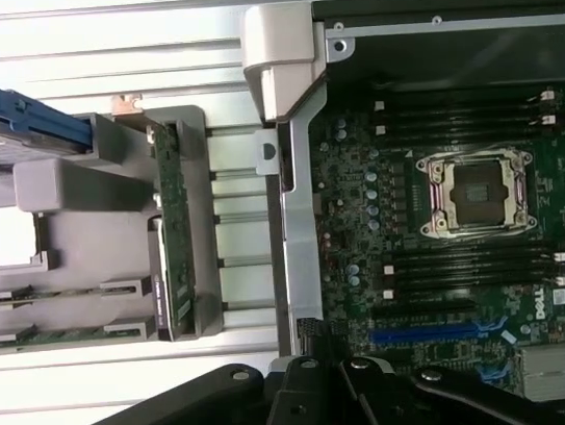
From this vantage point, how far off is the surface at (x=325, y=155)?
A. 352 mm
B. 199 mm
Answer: A.
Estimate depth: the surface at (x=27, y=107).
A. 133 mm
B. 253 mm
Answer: B.
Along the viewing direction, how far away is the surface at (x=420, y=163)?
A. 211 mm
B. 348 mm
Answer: B.
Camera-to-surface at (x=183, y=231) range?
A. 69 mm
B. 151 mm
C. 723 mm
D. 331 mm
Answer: D.
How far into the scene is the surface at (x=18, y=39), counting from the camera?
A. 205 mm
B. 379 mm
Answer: B.
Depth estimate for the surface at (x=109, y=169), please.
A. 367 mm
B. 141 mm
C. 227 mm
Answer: A.
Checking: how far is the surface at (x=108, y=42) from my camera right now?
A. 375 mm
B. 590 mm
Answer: A.
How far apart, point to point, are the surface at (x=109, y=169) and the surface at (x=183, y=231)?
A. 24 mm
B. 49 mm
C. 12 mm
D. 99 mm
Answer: D.
